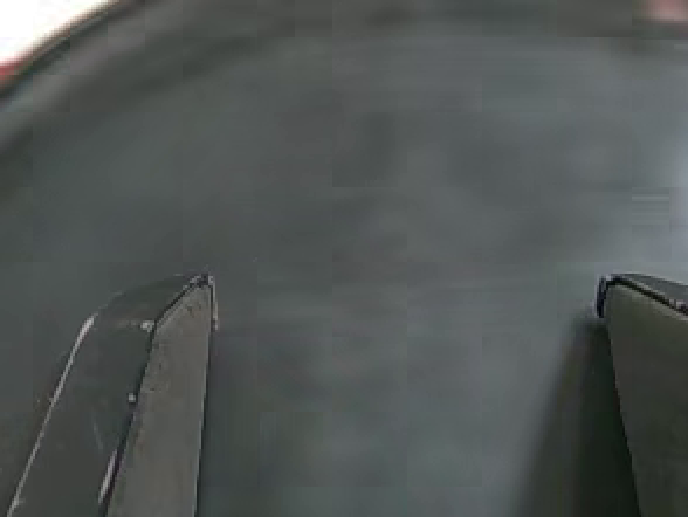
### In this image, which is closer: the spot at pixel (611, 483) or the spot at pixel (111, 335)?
The spot at pixel (111, 335).

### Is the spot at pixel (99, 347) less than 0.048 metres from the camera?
No.

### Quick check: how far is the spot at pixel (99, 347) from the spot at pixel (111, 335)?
0.002 metres.

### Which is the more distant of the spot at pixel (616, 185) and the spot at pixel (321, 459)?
The spot at pixel (616, 185).

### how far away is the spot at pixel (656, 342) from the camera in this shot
0.090 metres.

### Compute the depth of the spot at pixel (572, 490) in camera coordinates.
0.101 metres.

